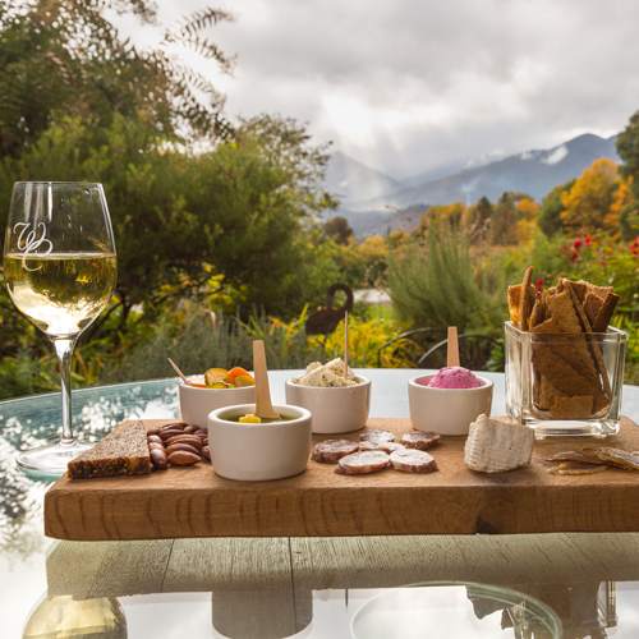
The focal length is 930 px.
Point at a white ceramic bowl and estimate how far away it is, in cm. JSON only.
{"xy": [260, 444], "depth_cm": 58.5}
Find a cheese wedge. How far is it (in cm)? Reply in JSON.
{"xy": [497, 445], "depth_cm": 60.2}
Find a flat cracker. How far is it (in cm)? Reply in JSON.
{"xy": [594, 354], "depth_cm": 66.6}
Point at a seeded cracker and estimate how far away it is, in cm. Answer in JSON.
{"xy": [115, 455], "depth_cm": 60.6}
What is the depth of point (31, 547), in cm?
55.0
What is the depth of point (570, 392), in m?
0.673
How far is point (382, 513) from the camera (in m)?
0.568
